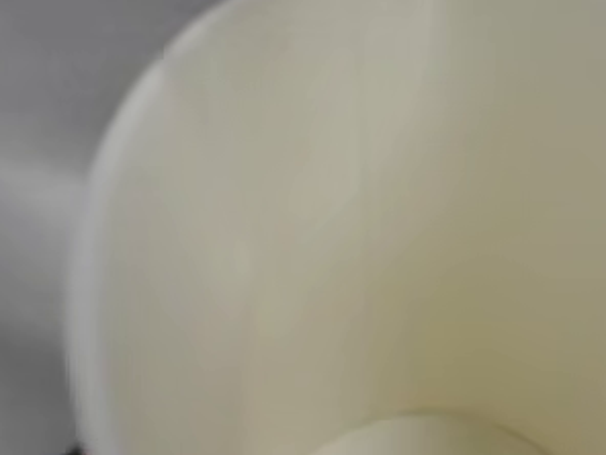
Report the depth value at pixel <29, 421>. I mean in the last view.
20.3cm
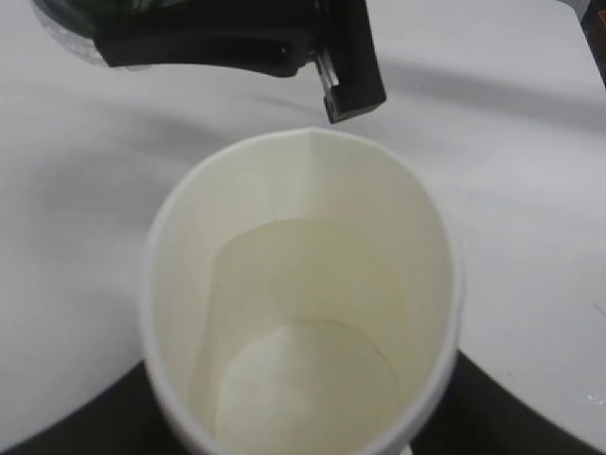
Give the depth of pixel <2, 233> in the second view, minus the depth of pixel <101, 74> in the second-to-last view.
-4.0cm
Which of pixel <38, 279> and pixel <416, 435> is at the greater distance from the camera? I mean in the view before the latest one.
Pixel <38, 279>
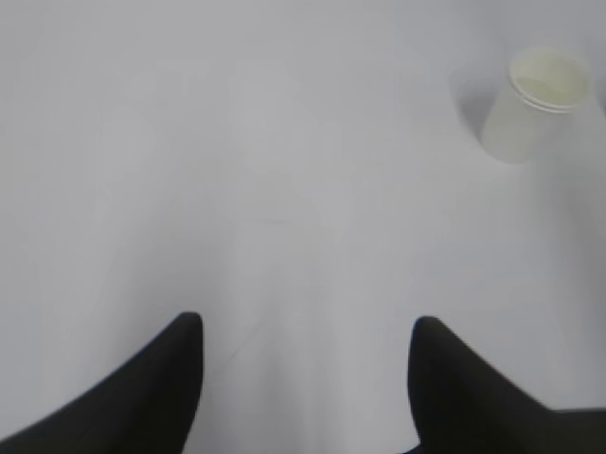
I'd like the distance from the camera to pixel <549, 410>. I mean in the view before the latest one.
18.4cm
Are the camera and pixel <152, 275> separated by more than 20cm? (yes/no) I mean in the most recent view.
Yes
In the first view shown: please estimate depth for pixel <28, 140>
25.6cm
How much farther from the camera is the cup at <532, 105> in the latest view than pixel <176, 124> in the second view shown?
7.3cm
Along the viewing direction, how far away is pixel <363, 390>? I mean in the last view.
31.9cm
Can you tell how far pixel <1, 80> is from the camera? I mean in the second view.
33.8cm
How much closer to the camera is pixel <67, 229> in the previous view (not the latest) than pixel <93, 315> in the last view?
9.5cm
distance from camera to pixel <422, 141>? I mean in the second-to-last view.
32.0cm
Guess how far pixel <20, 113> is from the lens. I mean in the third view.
42.6cm
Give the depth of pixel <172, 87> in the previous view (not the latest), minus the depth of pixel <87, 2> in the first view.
5.6cm
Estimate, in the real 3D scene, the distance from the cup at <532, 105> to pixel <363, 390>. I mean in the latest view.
26.5cm
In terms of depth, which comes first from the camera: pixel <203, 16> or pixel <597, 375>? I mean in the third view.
Pixel <597, 375>
